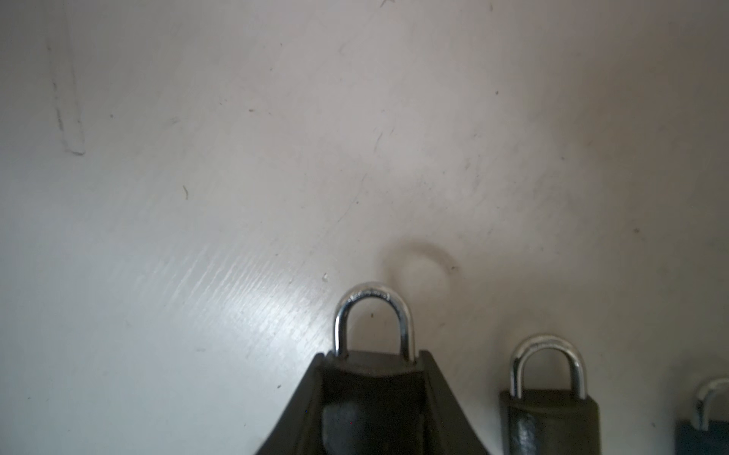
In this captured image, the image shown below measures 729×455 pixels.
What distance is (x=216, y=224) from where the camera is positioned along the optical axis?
4.52 inches

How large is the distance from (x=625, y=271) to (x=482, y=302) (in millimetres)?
55

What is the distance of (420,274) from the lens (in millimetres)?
107

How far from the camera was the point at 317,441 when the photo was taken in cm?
7.5

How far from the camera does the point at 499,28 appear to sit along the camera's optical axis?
102mm

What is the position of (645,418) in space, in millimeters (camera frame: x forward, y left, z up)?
(99, -106, -72)

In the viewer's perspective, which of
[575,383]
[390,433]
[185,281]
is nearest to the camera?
[390,433]

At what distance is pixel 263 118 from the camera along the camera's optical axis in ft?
0.365

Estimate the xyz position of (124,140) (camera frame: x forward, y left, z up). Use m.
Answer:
(0.119, 0.117, 0.035)

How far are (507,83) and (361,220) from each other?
0.256 ft

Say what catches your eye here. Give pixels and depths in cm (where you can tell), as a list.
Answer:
- silver shackle (406, 330): 9.2 cm
- blue padlock (706, 429)

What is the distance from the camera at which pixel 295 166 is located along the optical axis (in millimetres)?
110

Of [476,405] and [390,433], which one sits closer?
[390,433]

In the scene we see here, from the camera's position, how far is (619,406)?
100 millimetres

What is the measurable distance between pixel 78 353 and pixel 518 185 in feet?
0.710

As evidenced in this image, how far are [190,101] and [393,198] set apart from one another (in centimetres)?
10.1

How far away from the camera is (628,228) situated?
0.322 feet

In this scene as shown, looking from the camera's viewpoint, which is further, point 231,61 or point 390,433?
point 231,61
